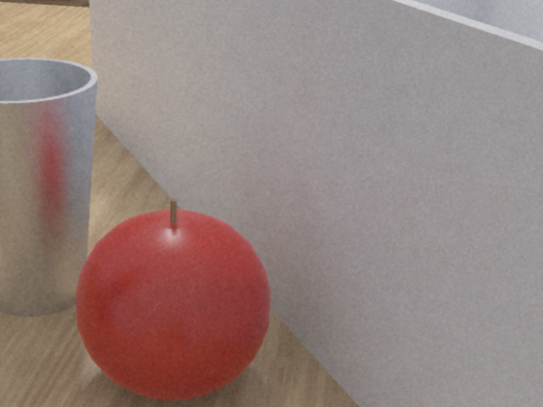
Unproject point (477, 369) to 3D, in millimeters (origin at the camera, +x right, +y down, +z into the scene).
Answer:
(68, 56, 277)

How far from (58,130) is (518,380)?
215 mm

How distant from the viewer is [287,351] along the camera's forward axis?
0.39m

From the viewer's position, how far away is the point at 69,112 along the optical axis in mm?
356

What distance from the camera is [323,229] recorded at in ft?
1.17

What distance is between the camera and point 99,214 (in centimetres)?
50.5

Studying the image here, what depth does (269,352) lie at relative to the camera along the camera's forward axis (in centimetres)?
38.3

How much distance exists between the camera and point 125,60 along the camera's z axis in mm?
577

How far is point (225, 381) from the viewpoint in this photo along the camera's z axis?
0.33 metres

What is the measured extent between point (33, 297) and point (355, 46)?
0.20m

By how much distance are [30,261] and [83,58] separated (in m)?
0.49

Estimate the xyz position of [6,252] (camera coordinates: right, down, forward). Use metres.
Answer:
(-0.126, 0.023, 0.377)

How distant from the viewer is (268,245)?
16.12 inches

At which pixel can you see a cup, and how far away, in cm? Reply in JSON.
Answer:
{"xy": [24, 174], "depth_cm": 35.7}
